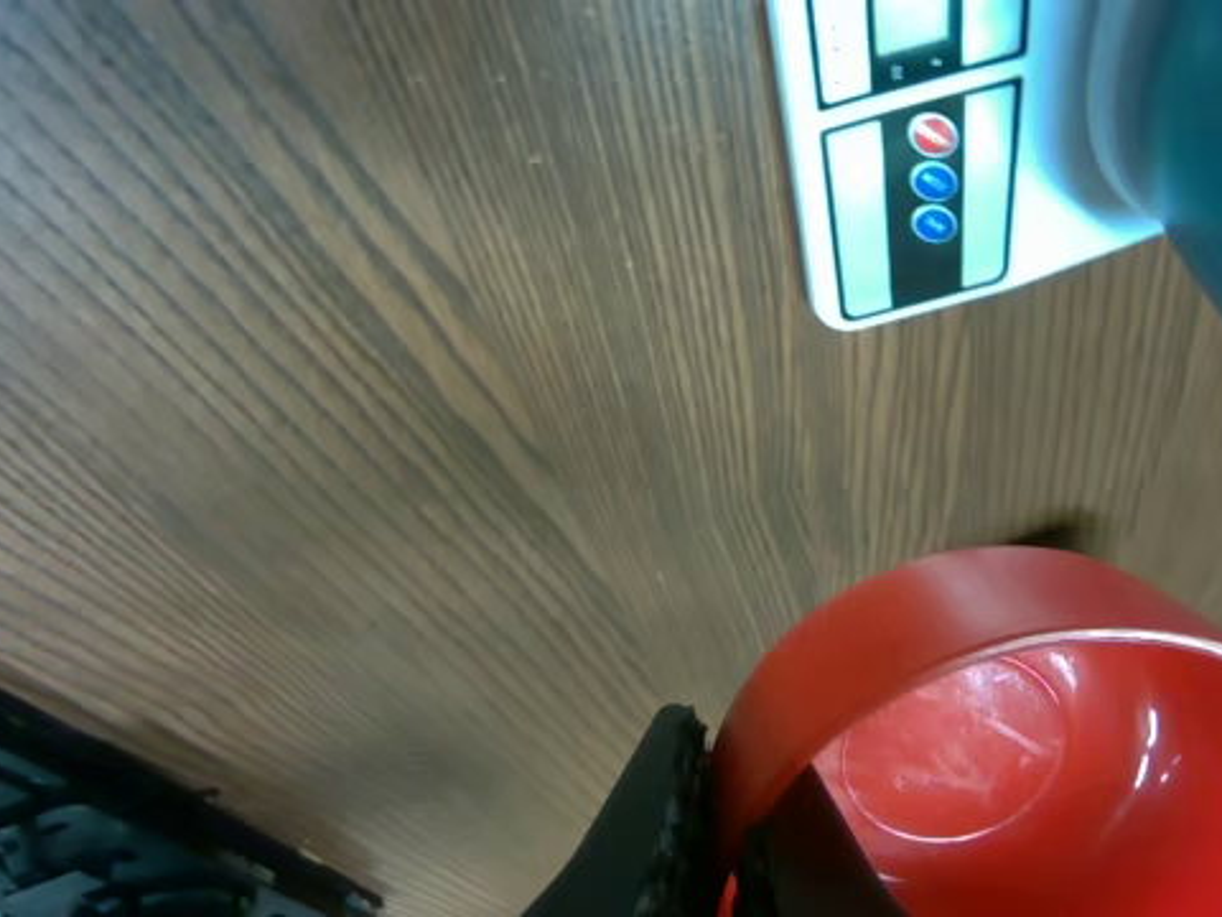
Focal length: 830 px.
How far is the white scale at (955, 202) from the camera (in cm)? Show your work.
True span ≈ 8.4 cm
Opposite edges: (792, 167), (1084, 122)
Span in pixels = sqrt((1084 - 792)^2 + (167 - 122)^2) = 295 px
Distance from the camera = focal length * true span / span in pixels = 830 * 8.4 / 295 = 23.6 cm
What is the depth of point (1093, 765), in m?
0.099
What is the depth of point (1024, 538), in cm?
43.8
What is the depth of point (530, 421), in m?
0.276
